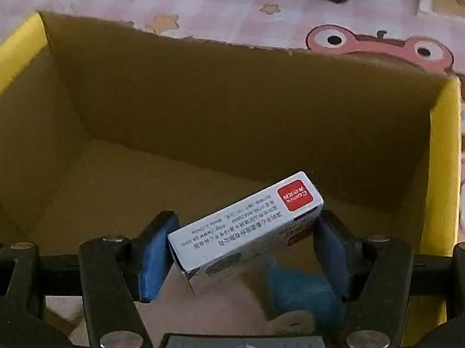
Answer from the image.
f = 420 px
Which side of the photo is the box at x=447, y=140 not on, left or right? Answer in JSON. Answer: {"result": "left"}
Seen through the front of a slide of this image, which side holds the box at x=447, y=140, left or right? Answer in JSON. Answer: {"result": "right"}
